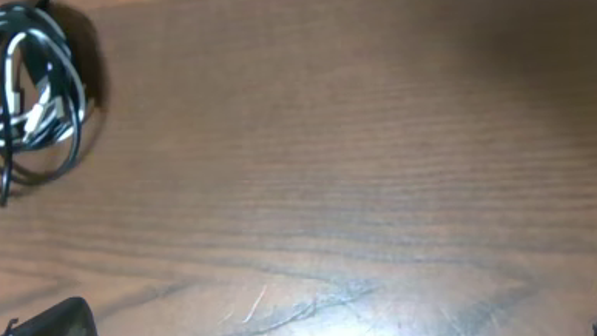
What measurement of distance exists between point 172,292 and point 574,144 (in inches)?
9.53

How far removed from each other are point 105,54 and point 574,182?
292 mm

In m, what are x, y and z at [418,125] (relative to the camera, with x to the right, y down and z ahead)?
(0.066, -0.023, 0.270)

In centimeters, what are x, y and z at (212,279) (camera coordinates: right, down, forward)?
(-5.0, 6.6, 30.2)

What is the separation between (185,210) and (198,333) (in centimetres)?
7.3

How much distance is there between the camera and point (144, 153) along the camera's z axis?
1.053 ft

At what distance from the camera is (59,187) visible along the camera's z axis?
13.33 inches

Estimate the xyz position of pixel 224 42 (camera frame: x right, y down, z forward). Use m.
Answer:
(-0.044, -0.077, 0.309)

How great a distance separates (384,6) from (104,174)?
20.3 cm

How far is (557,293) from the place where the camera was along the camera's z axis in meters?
0.244

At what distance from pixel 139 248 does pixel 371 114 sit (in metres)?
0.164

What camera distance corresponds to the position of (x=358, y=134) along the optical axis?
280 millimetres

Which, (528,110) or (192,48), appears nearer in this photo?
(528,110)

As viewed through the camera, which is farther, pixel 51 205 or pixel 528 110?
pixel 51 205

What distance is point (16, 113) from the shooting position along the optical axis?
0.329 metres

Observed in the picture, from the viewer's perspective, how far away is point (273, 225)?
29.2 centimetres

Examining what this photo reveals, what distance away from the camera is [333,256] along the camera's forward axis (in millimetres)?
280

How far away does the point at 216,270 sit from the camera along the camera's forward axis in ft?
0.988

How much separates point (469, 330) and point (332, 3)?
196 mm

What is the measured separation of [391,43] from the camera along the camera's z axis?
277 mm

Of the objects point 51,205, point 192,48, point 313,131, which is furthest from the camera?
point 51,205

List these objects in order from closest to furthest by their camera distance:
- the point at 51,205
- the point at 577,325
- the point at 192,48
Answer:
1. the point at 577,325
2. the point at 192,48
3. the point at 51,205

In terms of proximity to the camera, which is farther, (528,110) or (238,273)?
(238,273)
